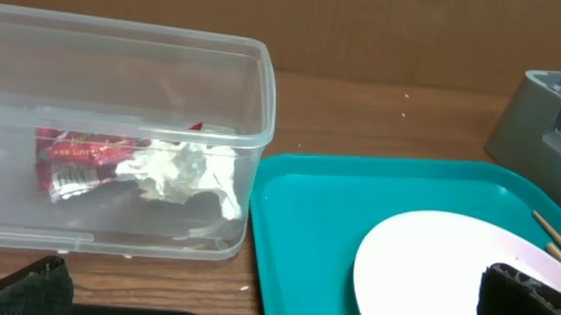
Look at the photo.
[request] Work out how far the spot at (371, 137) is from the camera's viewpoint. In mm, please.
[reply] 503
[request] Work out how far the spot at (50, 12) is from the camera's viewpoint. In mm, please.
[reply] 376
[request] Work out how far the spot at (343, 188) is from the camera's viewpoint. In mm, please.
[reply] 407
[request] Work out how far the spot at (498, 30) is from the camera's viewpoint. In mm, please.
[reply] 621
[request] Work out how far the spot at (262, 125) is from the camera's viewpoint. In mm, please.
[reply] 281
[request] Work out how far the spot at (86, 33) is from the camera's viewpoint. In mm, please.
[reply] 380
